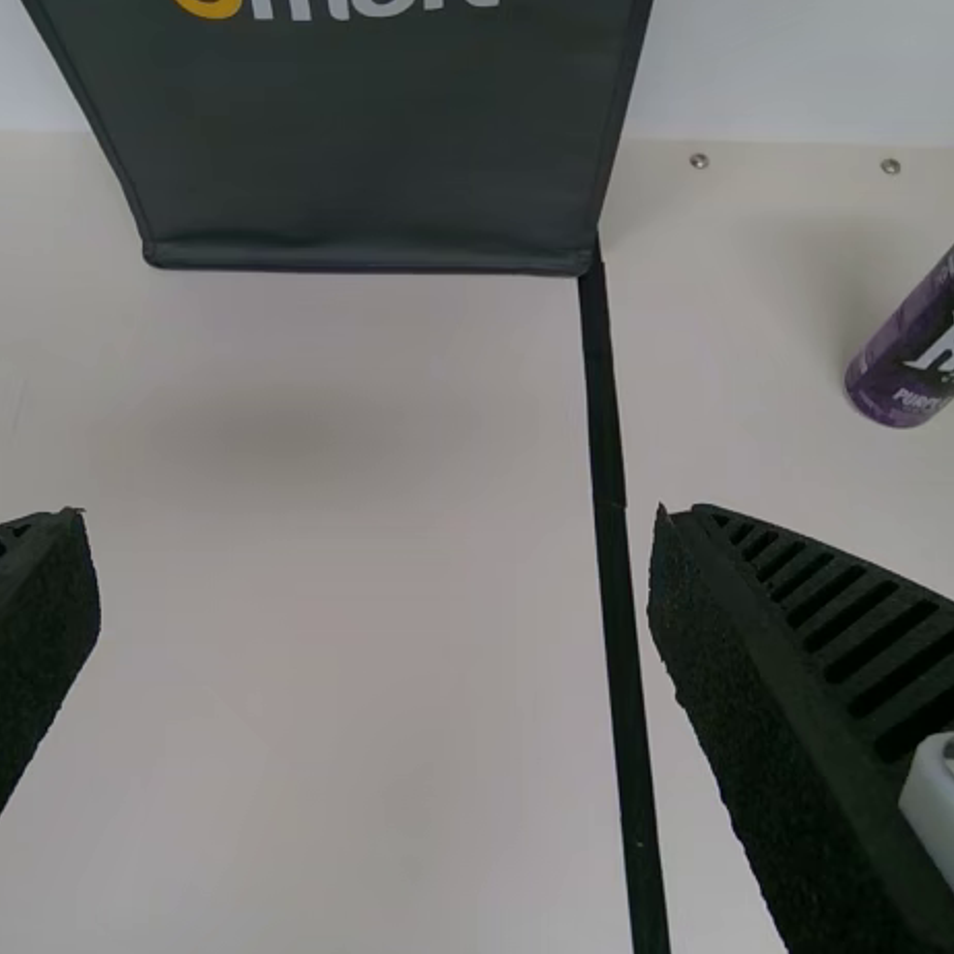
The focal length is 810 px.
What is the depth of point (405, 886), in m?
0.38
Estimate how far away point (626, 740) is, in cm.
41.3
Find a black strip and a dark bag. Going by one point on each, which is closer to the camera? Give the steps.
Black strip: pixel (647, 903), depth ≈ 38.2 cm
Dark bag: pixel (285, 126), depth ≈ 43.7 cm
Compare the depths: 38.2 < 43.7
Closer to the camera: black strip
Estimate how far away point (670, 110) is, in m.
0.57
